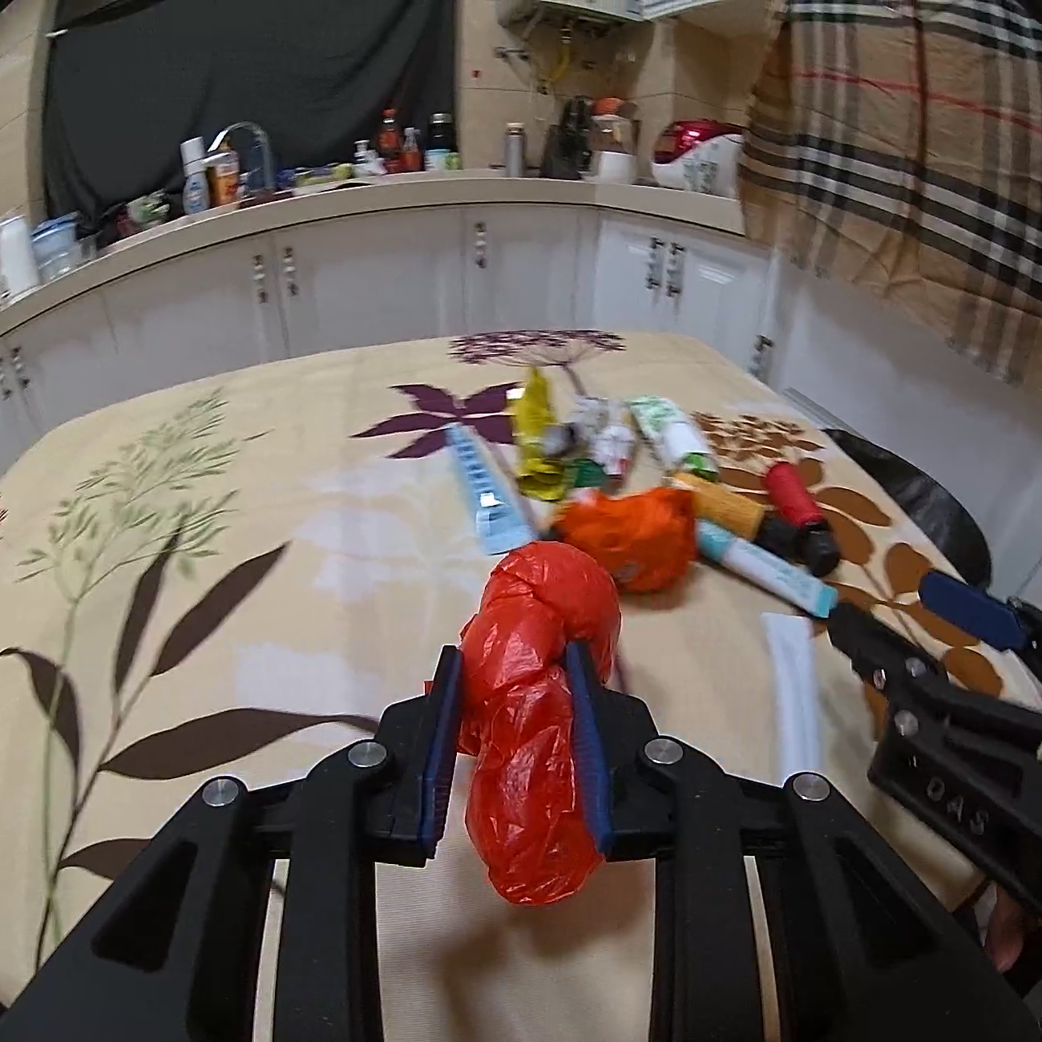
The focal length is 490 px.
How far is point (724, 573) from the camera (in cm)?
21.3
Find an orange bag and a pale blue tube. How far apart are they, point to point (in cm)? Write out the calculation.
Orange bag: at (642, 537), depth ≈ 18.2 cm
Pale blue tube: at (757, 566), depth ≈ 20.1 cm
Offset in the image plane ≈ 6.2 cm
Depth offset = 20.1 − 18.2 = 1.9 cm
Distance = √(offset in the image plane² + depth offset²) = √(6.2² + 1.9²) = 6.5 cm
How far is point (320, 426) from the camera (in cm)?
31.5
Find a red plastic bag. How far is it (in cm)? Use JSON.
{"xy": [544, 599], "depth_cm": 12.3}
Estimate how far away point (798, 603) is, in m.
0.192
